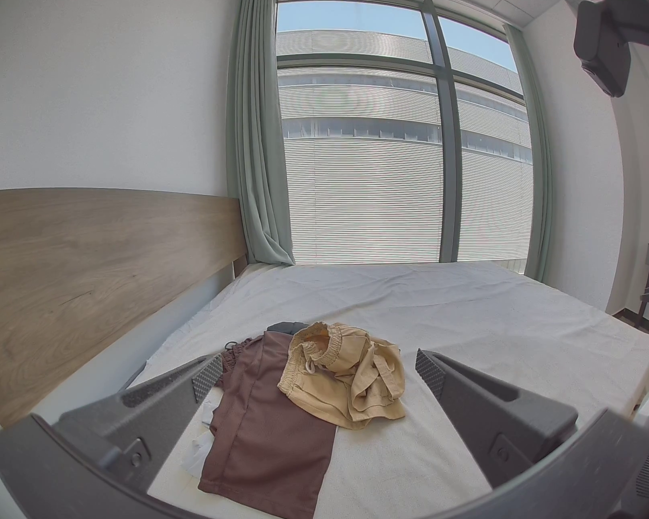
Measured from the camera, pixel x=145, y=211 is 0.51 metres away.
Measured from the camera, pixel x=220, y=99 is 1.05 metres away.
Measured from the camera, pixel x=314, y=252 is 1.55 metres away.
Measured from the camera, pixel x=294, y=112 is 1.33 metres away.
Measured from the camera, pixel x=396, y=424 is 0.34 metres away.
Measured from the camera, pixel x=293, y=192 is 1.44 metres away.
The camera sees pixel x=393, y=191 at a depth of 1.51 metres.
